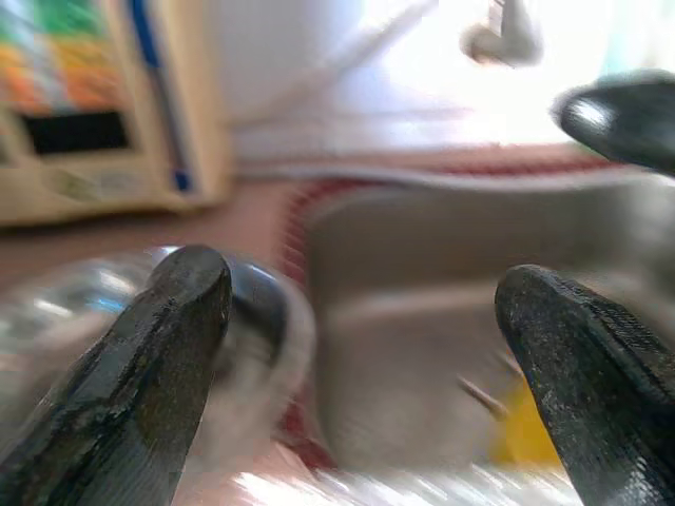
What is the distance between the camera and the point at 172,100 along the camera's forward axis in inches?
11.29

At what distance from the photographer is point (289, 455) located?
0.165m

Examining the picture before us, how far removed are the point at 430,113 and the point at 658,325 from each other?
33.1cm

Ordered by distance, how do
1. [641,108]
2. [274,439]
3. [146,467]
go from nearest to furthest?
[146,467], [641,108], [274,439]

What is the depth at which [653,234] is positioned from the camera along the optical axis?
17.43 inches

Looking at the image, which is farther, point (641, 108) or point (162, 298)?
point (641, 108)

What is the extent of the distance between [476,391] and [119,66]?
1.262 feet

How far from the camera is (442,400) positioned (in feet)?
1.271

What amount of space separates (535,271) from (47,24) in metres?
0.307

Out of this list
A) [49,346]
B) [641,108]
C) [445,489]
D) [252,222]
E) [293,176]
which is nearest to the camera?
[445,489]

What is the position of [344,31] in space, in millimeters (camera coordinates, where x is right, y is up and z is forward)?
(5, 221, 423)

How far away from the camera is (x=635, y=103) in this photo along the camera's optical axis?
14.2cm

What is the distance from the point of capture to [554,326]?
81mm

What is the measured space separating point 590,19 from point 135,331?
0.540 m

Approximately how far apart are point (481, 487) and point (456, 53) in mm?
435

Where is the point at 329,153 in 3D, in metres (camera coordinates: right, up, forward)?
(-0.011, 0.112, 0.482)

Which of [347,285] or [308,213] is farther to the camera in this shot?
[347,285]

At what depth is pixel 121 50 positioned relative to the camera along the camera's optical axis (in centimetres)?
26.7

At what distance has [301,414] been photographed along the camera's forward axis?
0.188 meters

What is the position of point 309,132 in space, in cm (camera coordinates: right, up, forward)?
(-3.3, 13.2, 46.9)

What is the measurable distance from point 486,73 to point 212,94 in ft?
0.970

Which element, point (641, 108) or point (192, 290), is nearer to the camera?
point (192, 290)

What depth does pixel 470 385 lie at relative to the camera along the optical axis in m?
0.399
